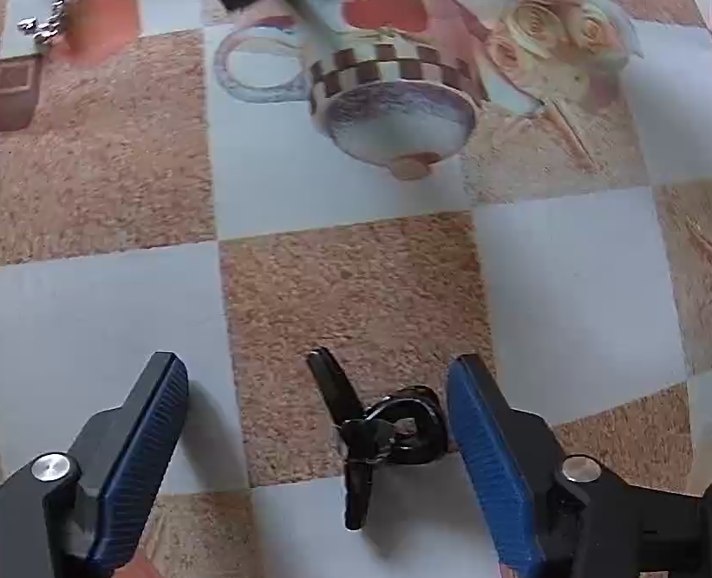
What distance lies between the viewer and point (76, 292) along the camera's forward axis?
12.1 centimetres

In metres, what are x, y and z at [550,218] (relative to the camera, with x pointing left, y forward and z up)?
(-0.055, 0.143, 0.019)

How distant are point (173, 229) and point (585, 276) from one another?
4.42 inches

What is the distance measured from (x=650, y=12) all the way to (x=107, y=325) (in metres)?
0.213

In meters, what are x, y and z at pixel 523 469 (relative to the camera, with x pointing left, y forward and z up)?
(-0.027, 0.080, -0.029)

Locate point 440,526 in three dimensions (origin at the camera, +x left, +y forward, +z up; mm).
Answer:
(-22, 127, -61)

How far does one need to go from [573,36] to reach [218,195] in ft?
0.413

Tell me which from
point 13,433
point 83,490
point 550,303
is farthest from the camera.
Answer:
point 550,303

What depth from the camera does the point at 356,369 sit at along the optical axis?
130mm

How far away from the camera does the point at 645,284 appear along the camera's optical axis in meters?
0.145

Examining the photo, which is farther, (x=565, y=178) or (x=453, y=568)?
(x=565, y=178)

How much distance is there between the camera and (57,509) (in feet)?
0.219

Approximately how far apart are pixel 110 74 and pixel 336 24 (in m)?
0.067

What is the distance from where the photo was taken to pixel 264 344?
12.7 cm

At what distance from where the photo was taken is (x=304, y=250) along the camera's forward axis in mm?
131

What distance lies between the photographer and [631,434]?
138 millimetres

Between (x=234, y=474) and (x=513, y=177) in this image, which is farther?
(x=513, y=177)

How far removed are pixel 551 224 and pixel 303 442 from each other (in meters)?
0.088

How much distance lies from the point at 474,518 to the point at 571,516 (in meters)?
0.061

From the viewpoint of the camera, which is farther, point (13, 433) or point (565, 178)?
point (565, 178)

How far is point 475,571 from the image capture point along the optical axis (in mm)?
125

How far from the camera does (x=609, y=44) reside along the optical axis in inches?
6.14

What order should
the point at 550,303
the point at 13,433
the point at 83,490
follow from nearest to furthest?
the point at 83,490
the point at 13,433
the point at 550,303
